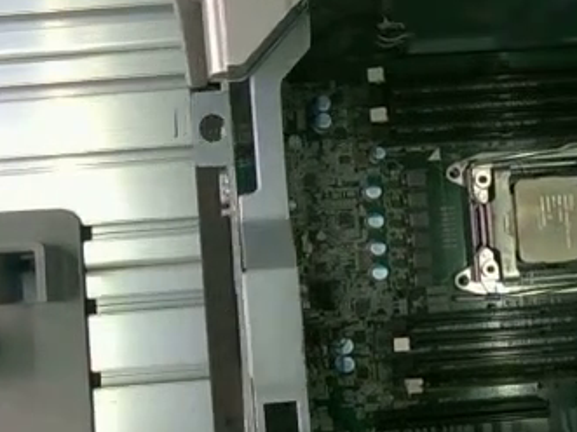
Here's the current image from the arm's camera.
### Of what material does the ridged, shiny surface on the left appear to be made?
Metal

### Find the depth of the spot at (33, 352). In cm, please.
35.2

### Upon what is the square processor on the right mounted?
A circuit board

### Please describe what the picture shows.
The picture shows a view from above of a dark green computer circuit board with a processor, memory slots and small round components, beside a grey frame and a ridged silver surface.

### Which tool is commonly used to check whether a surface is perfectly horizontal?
A spirit level

